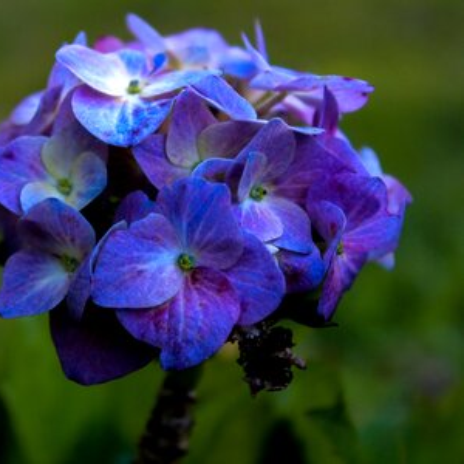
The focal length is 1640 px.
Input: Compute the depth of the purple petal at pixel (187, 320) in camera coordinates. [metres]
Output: Somewhere near 0.328 m.
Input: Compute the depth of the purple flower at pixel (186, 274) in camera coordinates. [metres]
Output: Somewhere near 0.334 m.
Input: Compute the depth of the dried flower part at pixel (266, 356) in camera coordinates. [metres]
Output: Somewhere near 0.333 m.
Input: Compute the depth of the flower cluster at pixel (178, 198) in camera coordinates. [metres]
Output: Somewhere near 0.332 m.
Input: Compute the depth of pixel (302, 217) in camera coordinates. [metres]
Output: Somewhere near 0.343 m.
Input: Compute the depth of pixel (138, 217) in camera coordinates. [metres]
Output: Somewhere near 0.337 m.
